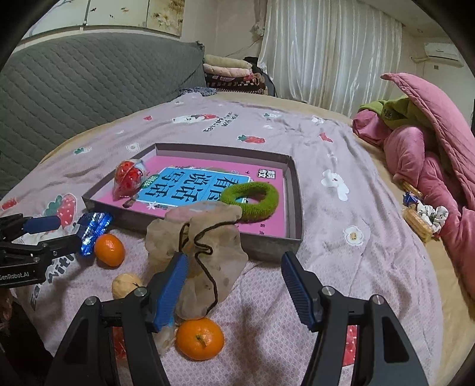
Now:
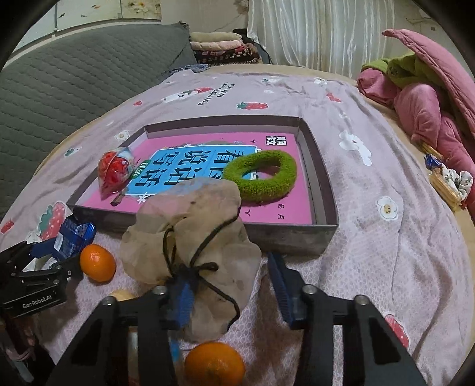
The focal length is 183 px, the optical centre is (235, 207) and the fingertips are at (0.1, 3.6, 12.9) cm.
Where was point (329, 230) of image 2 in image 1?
[295, 243]
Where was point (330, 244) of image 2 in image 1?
[296, 256]
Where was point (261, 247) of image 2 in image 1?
[246, 252]
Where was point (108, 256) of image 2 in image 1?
[121, 247]
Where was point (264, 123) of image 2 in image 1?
[258, 158]
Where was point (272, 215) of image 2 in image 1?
[255, 230]
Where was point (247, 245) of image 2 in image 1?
[237, 249]
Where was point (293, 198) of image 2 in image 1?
[273, 220]
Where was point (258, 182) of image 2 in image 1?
[247, 205]
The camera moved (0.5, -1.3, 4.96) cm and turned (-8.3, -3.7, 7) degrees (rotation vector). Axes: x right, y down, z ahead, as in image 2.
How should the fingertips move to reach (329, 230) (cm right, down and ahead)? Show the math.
Same point in image 1: (295, 243)
Lens distortion: large, but it has little effect on this depth
Without the rotation = (295, 243) rotated by (8.3, 3.7, -7) degrees = (310, 208)
Parallax in y = 208 - 230 = -22 px
Pixels from centre = 208 - 207 = 1 px
Depth = (focal length * move down - pixels from centre * move ahead) / parallax = (183 * (-1.3) - 1 * 4.96) / (-22) = (-237.9 - 4.96) / (-22) = -242.86 / (-22) = 11.0 cm
Right of the camera ≈ 6.3 cm
Down from the camera ≈ 1.5 cm
From the fingertips = (right, down, depth) - fingertips = (6.3, 1.5, 11.0) - (0.1, 3.6, 12.9) = (6.2, -2.1, -1.9) cm
Between the fingers? no
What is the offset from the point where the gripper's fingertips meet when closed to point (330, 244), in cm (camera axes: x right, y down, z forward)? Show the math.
Same point in image 1: (296, 256)
Lens distortion: large, but it has little effect on this depth
Without the rotation = (296, 256) rotated by (8.3, 3.7, -7) degrees = (312, 221)
Parallax in y = 221 - 244 = -23 px
Pixels from centre = 221 - 207 = 14 px
Depth = (focal length * move down - pixels from centre * move ahead) / parallax = (183 * (-1.3) - 14 * 4.96) / (-23) = (-237.9 - 69.44) / (-23) = -307.34 / (-23) = 13.4 cm
Right of the camera ≈ 7.8 cm
Down from the camera ≈ 3.0 cm
From the fingertips = (right, down, depth) - fingertips = (7.8, 3.0, 13.4) - (0.1, 3.6, 12.9) = (7.7, -0.6, 0.5) cm
Between the fingers? no
